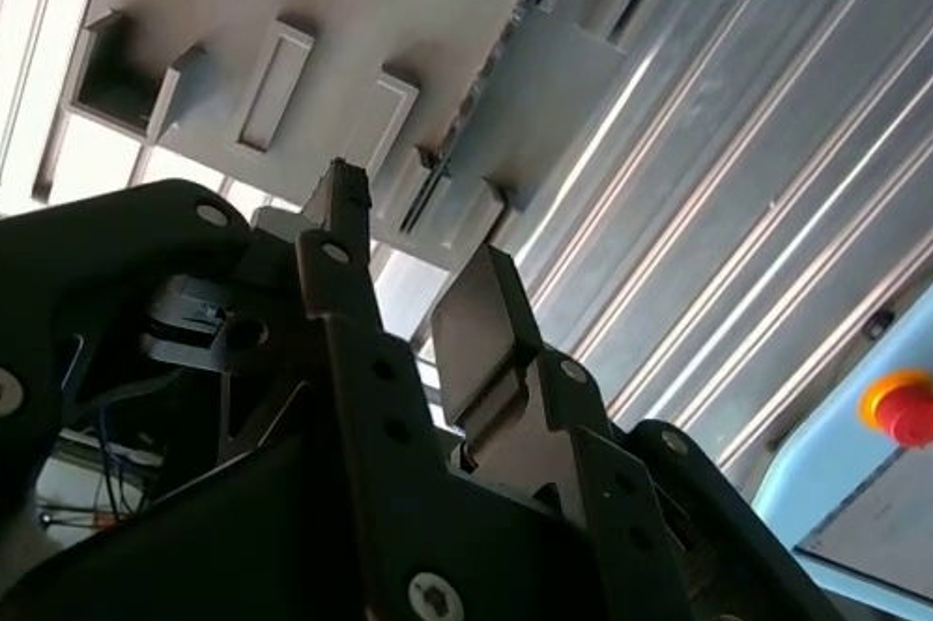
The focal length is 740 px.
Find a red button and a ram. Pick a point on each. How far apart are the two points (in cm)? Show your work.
Red button: at (907, 408), depth ≈ 35.0 cm
Ram: at (483, 107), depth ≈ 32.1 cm
Offset across the image ≈ 24.9 cm
Depth offset = 35.0 − 32.1 = 2.9 cm
Total distance = √(offset across the image² + depth offset²) = √(24.9² + 2.9²) = 25.1 cm
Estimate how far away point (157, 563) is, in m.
0.065
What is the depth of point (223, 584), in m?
0.066
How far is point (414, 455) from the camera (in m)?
0.083
